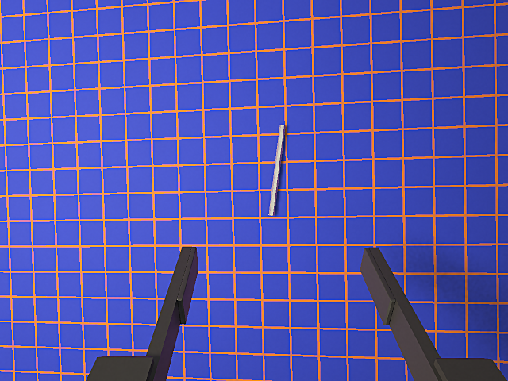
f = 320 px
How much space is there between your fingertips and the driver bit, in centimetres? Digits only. 11.1
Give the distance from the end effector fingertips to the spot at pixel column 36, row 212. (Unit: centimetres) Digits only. 22.0
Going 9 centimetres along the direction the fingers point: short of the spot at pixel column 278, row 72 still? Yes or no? Yes.
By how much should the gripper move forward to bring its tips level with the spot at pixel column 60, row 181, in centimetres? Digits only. 12.5
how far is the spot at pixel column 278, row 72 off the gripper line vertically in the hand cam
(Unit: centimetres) 5.1 up
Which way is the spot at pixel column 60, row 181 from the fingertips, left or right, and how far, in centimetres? 15.9 left
